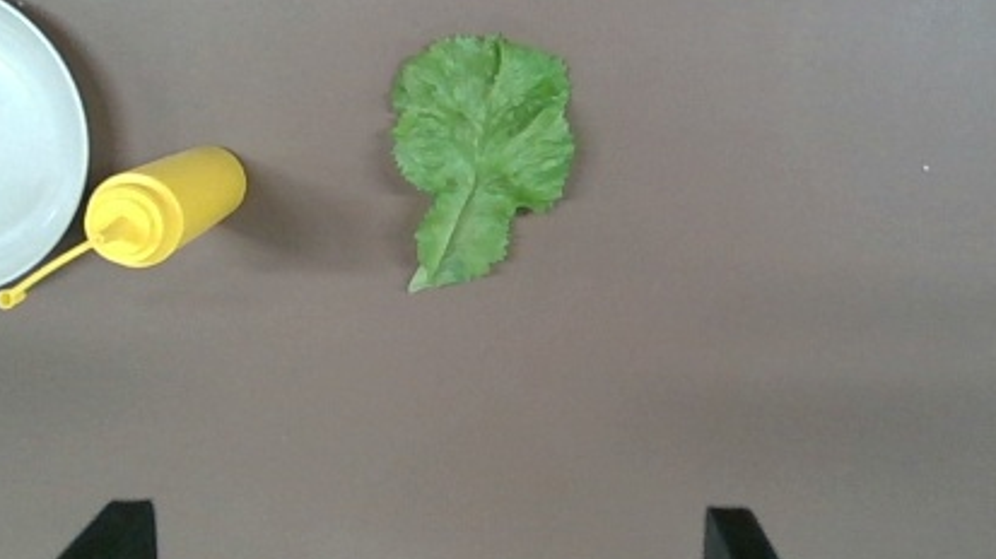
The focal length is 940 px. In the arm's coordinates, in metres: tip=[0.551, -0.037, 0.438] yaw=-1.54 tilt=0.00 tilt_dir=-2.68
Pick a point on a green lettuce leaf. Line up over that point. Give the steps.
Green lettuce leaf: at (481, 136)
Where the gripper would land: (476, 208)
Error right in the picture ≈ 0.004 m
Error up in the picture ≈ 0.045 m
Picture right, in the arm's axes = (cos(yaw), sin(yaw)) = (cos(-1.54), sin(-1.54)) = (0.031, -1.000)
Picture up, in the arm's axes = (-sin(yaw), cos(yaw)) = (1.000, 0.031)
Move = error right × picture right + error up × picture up = 0.004 × (0.031, -1.000) + 0.045 × (1.000, 0.031) = (0.045, -0.003) m
New position = tip + move = (0.551, -0.037) + (0.045, -0.003) = (0.596, -0.040) m
Distance to move = √(0.045² + (-0.003)²) = 0.045 m
Lined up before moving (within 0.02 m)? 0.045 ≥ 0.02, so no
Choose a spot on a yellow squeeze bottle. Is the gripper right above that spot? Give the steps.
Yellow squeeze bottle: at (153, 208)
Where the gripper would land: (476, 208)
Error right in the picture ≈ -0.152 m
Error up in the picture ≈ 0.020 m
Picture right, in the arm's axes = (cos(yaw), sin(yaw)) = (cos(-1.54), sin(-1.54)) = (0.031, -1.000)
Picture up, in the arm's axes = (-sin(yaw), cos(yaw)) = (1.000, 0.031)
Move = error right × picture right + error up × picture up = -0.152 × (0.031, -1.000) + 0.020 × (1.000, 0.031) = (0.015, 0.153) m
New position = tip + move = (0.551, -0.037) + (0.015, 0.153) = (0.566, 0.116) m
Distance to move = √(0.015² + 0.153²) = 0.154 m
Lined up (within 0.02 m)? 0.154 ≥ 0.02, so no
